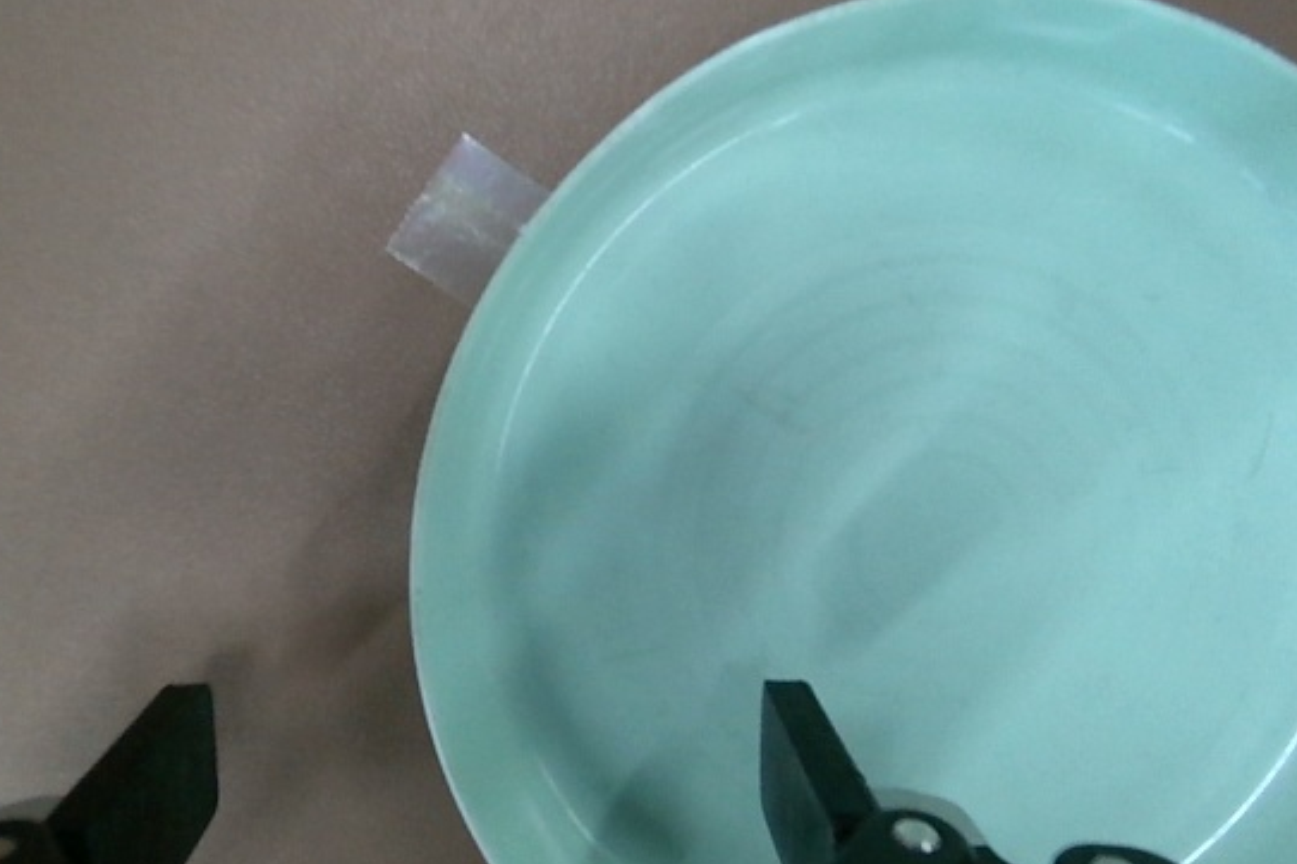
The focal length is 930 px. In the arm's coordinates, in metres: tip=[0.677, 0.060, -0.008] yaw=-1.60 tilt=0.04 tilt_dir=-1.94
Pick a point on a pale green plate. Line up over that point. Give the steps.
Pale green plate: at (881, 384)
Where the gripper would land: (487, 703)
Gap right in the image: about 0.071 m
Gap up in the image: about 0.055 m
Image right, in the arm's axes = (cos(yaw), sin(yaw)) = (cos(-1.60), sin(-1.60)) = (-0.029, -1.000)
Image up, in the arm's axes = (-sin(yaw), cos(yaw)) = (1.000, -0.029)
Move = gap right * image right + gap up * image up = 0.071 * (-0.029, -1.000) + 0.055 * (1.000, -0.029) = (0.053, -0.073) m
Goal = tip + move = (0.677, 0.060) + (0.053, -0.073) = (0.730, -0.013) m
Length of the move = sqrt(0.053^2 + (-0.073)^2) = 0.090 m
Lined up already (within 0.02 m)? 0.090 >= 0.02, so no
